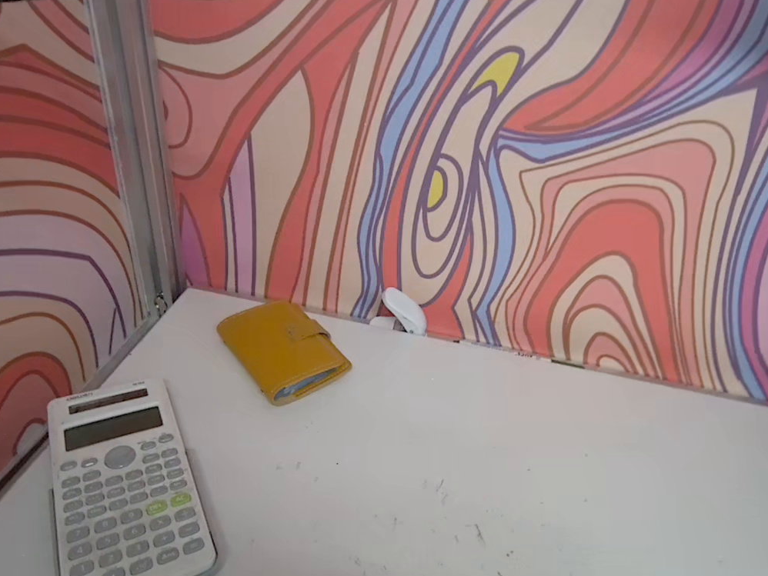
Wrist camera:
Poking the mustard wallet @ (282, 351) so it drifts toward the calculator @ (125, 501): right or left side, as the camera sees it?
Right.
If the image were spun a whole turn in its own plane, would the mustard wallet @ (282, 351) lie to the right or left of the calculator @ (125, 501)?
Right.
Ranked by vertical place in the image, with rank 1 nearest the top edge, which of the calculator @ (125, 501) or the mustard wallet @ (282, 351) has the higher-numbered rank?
The calculator.
